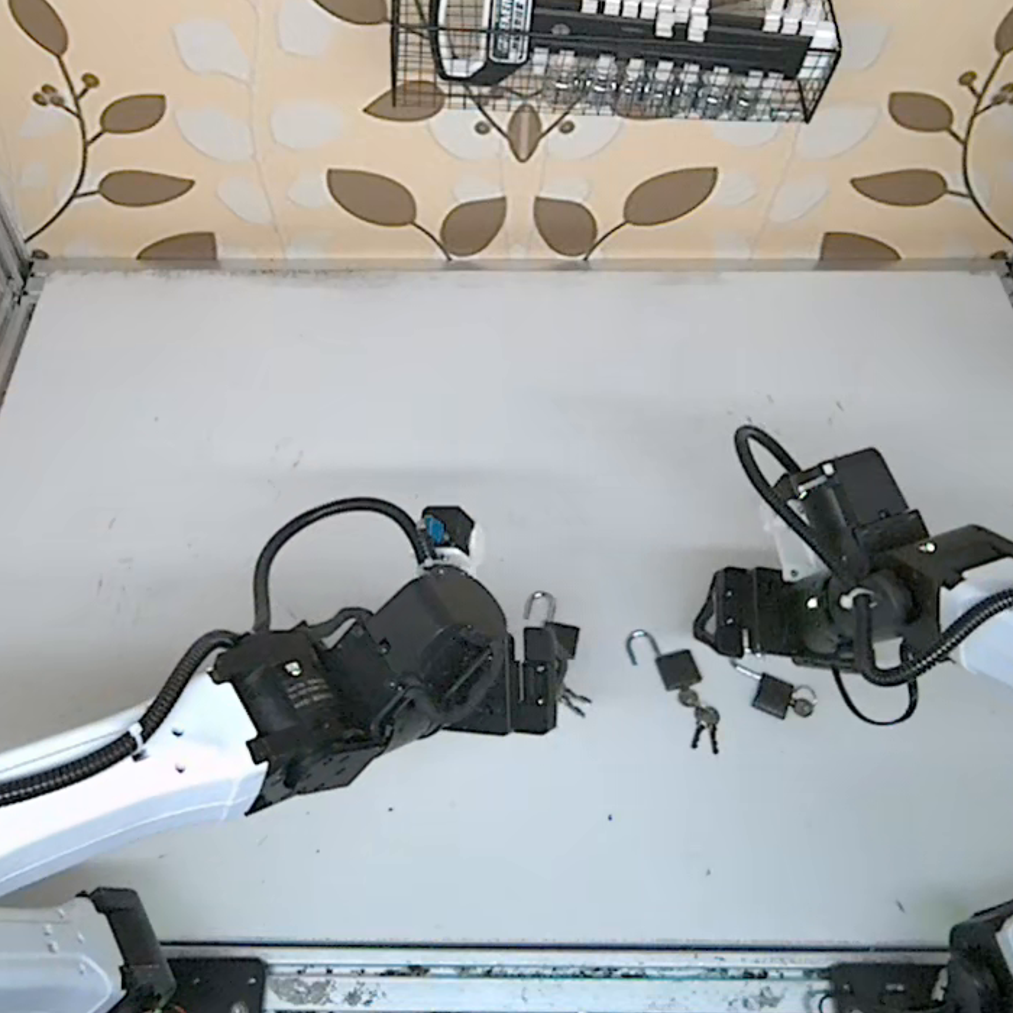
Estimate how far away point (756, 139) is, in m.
1.135
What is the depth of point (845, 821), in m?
0.856
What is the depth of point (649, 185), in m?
1.184
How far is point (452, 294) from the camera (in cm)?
122.8
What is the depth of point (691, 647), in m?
0.927
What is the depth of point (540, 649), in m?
0.708
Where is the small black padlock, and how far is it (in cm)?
(677, 669), 91.6 cm
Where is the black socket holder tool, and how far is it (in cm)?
(651, 45), 83.3 cm
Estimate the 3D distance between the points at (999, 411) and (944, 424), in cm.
6.0
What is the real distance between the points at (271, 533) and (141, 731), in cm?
24.9
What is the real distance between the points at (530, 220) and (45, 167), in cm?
54.0
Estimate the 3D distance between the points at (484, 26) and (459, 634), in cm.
50.7
